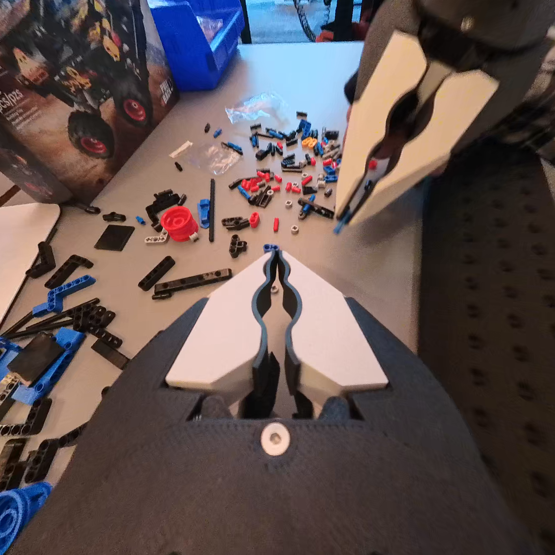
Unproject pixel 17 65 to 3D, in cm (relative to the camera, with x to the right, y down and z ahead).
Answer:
(-22.3, -18.2, 19.9)

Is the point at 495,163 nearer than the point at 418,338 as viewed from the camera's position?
No

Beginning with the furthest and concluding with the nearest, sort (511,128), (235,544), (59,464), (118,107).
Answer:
(118,107) > (511,128) > (59,464) > (235,544)

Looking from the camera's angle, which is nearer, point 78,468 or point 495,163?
point 78,468

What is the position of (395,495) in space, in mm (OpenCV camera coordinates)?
(21, 39, 42)

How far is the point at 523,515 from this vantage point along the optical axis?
4.31 inches

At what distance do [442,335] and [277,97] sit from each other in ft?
1.237

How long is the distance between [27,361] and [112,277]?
8.7cm

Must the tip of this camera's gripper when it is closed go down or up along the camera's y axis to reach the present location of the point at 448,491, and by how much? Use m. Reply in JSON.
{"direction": "down", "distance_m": 0.054}

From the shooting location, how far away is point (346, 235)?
224mm

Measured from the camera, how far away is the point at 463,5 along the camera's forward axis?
12.0 cm

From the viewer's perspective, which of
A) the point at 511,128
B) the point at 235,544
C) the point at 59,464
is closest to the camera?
the point at 235,544

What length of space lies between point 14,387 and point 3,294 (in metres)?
0.108

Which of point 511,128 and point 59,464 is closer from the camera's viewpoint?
point 59,464

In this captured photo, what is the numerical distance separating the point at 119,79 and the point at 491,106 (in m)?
0.382

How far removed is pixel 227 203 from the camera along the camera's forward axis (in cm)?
26.2

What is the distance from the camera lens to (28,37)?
0.202 meters

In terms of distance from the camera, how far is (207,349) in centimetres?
7.3

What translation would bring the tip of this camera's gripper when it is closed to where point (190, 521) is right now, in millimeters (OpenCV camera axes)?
(-15, 56, -113)

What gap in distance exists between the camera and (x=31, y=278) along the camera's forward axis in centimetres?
23.8

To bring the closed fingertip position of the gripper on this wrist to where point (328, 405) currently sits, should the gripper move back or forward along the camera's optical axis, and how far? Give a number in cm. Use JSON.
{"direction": "back", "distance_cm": 9.4}

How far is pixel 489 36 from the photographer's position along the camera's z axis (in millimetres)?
119

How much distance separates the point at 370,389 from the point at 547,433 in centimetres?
14.1

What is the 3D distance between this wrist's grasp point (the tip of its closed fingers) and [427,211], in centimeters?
16.0

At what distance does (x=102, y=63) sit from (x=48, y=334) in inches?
11.78

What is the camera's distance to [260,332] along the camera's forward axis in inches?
3.12

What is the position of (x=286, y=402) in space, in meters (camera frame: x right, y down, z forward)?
(0.006, 0.086, 0.160)
